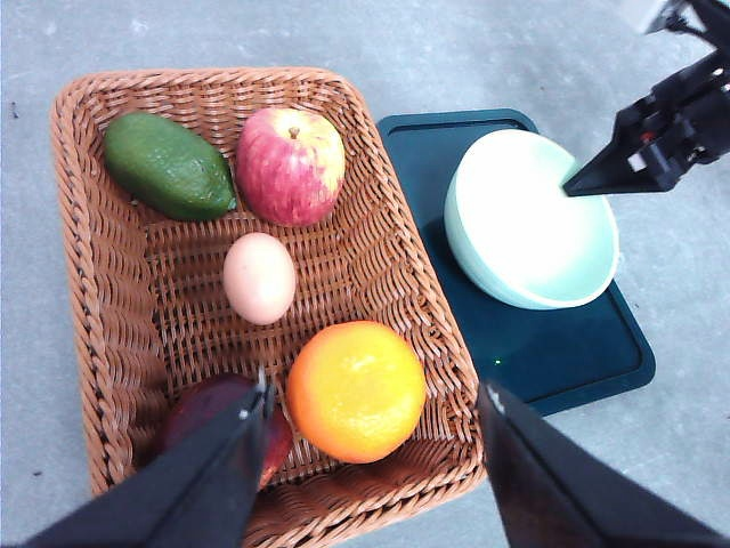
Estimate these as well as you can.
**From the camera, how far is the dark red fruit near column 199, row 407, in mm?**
250 millimetres

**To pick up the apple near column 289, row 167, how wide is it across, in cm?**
6.9 centimetres

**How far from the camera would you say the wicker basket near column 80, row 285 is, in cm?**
26.4 centimetres

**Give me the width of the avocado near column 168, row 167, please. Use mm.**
55 millimetres

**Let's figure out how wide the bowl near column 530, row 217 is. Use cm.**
14.0 centimetres

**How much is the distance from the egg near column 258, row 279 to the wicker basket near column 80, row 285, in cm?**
9.0 centimetres

